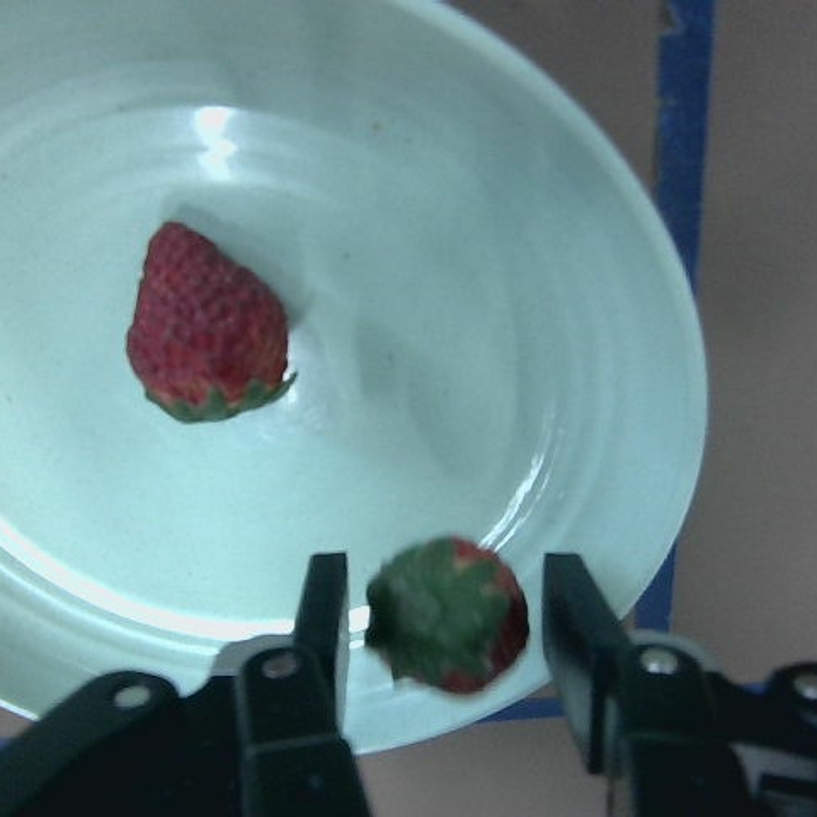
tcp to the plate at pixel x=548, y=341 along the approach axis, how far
2.1 centimeters
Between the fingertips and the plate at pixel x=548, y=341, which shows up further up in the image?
the plate at pixel x=548, y=341
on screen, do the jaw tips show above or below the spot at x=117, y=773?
above
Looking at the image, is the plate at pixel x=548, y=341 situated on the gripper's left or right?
right
